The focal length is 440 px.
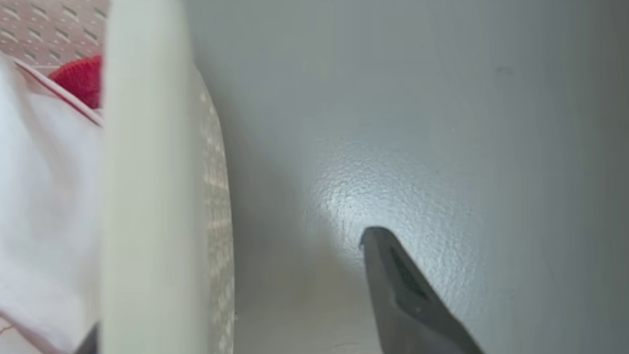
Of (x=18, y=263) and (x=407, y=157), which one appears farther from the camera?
(x=407, y=157)

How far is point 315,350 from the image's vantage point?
20.2cm

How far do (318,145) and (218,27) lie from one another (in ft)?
0.23

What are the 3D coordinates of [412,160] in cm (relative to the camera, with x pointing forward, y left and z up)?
(19.8, -4.3, 0.7)

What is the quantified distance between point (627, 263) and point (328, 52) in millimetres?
157

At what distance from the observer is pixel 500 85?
196 millimetres

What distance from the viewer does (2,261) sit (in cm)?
13.4

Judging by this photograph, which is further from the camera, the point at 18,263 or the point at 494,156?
the point at 494,156

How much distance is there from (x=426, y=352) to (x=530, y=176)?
0.14 meters

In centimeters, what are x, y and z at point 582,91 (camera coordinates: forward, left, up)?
(19.6, -11.1, 3.5)

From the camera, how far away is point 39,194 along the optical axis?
139mm

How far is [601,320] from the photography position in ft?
0.66

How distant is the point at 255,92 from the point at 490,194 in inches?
4.41

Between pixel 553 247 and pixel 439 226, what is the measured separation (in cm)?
4.9

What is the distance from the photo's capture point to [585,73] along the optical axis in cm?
19.6

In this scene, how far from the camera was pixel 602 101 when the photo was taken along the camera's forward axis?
19.6cm

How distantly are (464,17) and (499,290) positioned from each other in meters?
0.12

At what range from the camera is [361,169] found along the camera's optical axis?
19.8 centimetres

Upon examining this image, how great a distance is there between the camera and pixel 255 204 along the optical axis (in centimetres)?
19.6

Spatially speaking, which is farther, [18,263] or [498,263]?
[498,263]

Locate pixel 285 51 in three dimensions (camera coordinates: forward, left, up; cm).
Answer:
(19.5, 1.3, 5.5)
